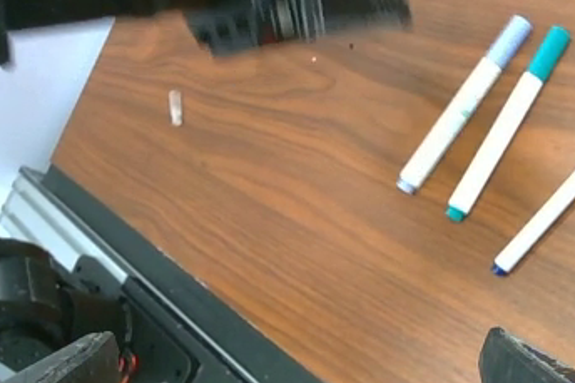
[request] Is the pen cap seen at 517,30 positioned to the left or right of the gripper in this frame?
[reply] right
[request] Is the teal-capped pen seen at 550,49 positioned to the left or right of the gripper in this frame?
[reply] right
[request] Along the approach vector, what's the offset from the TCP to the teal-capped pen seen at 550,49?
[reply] around 25.0 centimeters
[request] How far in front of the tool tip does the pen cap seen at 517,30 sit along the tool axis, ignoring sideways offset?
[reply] around 27.5 centimeters
